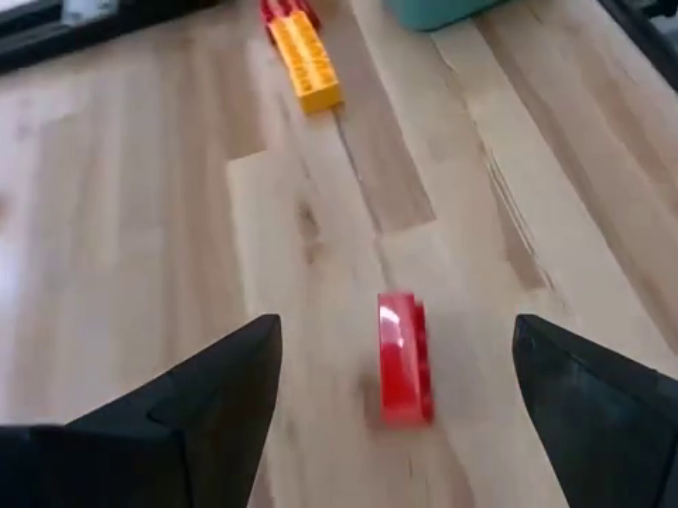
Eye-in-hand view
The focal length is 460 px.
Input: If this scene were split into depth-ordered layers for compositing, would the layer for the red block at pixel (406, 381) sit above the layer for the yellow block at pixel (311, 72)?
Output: yes
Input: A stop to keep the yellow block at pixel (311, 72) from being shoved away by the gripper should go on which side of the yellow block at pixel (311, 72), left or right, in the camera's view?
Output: left
